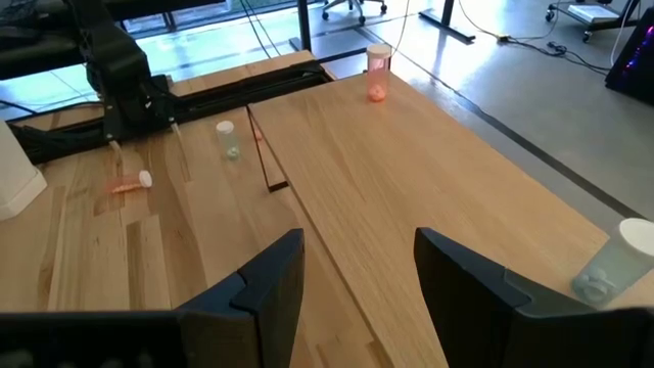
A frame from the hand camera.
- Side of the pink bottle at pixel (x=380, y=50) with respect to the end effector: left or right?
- right
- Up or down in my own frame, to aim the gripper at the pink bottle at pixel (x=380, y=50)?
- up
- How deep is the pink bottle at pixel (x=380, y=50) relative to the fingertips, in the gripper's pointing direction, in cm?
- 29.3 centimeters
